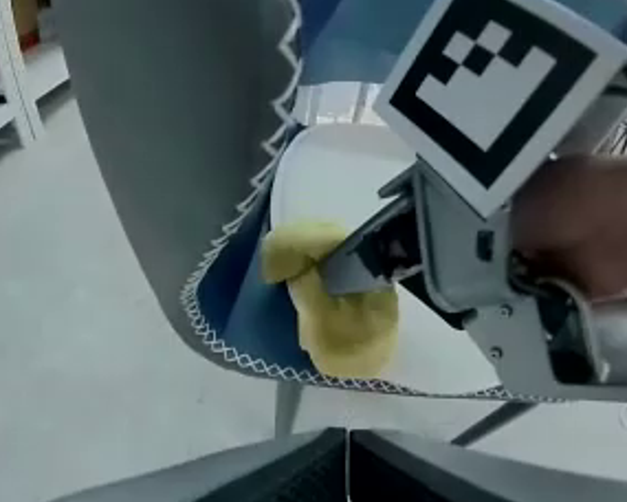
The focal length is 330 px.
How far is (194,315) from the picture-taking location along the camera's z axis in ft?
0.69

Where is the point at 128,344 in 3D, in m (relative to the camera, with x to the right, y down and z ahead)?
(-0.473, 0.232, 0.777)

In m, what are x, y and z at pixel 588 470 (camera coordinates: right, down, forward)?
(0.679, 0.548, 0.567)

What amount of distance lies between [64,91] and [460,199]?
199.4cm

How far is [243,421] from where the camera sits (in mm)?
710

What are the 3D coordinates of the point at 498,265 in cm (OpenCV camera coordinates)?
(6.8, 0.5, 11.1)

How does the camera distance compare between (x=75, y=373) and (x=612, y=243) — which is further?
(x=75, y=373)

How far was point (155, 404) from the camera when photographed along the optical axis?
70.6 centimetres

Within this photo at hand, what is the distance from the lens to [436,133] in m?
0.12

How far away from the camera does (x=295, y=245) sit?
0.734ft

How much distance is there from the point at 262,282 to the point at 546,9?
0.827 ft

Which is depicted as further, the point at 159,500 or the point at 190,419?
the point at 190,419

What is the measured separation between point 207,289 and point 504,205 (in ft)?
0.62

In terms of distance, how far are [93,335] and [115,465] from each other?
32.8cm

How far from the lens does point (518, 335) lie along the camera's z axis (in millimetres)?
123

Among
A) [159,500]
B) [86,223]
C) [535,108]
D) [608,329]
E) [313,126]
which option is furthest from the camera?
[86,223]

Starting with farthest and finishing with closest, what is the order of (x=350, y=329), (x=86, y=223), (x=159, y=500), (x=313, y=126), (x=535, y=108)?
1. (x=86, y=223)
2. (x=313, y=126)
3. (x=350, y=329)
4. (x=535, y=108)
5. (x=159, y=500)

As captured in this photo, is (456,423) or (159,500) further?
(456,423)

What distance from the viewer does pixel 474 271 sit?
11.6cm

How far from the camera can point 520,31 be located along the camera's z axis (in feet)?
0.30

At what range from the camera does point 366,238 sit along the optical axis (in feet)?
0.52

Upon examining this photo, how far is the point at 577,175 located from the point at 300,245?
164 mm
